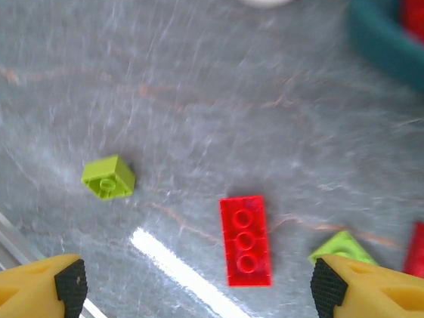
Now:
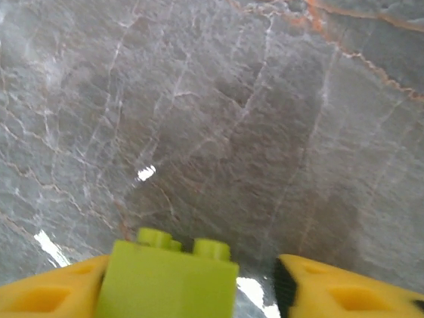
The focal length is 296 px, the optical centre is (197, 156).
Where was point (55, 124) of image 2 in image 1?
[72, 141]
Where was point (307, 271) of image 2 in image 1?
on the gripper
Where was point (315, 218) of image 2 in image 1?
[156, 150]
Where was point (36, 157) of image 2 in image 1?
[65, 155]
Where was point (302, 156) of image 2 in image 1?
[148, 131]
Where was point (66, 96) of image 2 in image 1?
[75, 131]
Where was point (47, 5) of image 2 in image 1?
[69, 104]
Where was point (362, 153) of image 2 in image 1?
[164, 125]
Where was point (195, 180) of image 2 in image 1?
[118, 147]
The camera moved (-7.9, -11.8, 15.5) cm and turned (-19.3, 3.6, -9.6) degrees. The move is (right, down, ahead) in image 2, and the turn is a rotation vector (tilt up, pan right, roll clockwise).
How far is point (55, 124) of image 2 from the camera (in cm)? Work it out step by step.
In image 1: (72, 141)
Lens distortion: small
Without the rotation = (72, 141) rotated by (19.3, -3.6, 9.6) degrees = (50, 7)
Shift in y = 7 - 124 = -117 px
Pixels from centre = 7 - 156 = -149 px
Depth = (focal length * move down - pixels from centre * move ahead) / shift = (296 * (-11.8) - (-149) * 15.5) / (-117) = (-3492.8 - (-2309.5)) / (-117) = -1183.3 / (-117) = 10.1 cm
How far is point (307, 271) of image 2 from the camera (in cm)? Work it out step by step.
In image 1: it moves with the camera, so can't triangulate
Estimated depth ~ 7.8 cm
